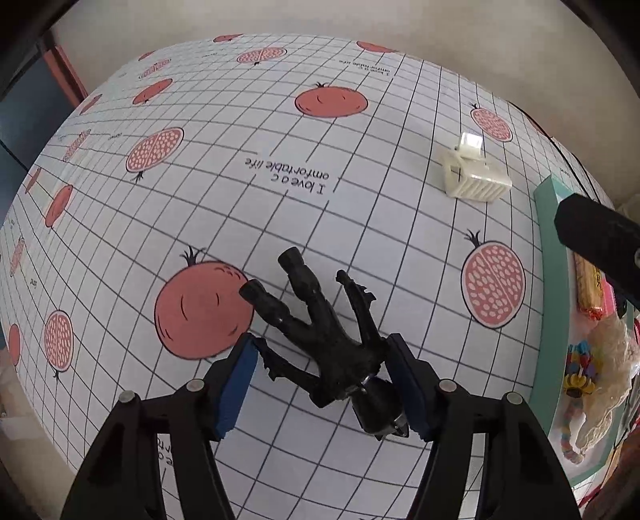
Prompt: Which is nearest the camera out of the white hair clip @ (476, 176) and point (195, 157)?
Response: the white hair clip @ (476, 176)

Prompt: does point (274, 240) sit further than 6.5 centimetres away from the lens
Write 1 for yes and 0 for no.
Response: 1

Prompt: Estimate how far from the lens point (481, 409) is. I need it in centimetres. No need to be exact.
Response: around 6 centimetres

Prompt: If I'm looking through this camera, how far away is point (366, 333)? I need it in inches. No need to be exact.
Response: around 4 inches

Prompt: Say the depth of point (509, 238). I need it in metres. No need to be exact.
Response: around 0.15 metres

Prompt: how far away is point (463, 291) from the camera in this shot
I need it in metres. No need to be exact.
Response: around 0.14 metres

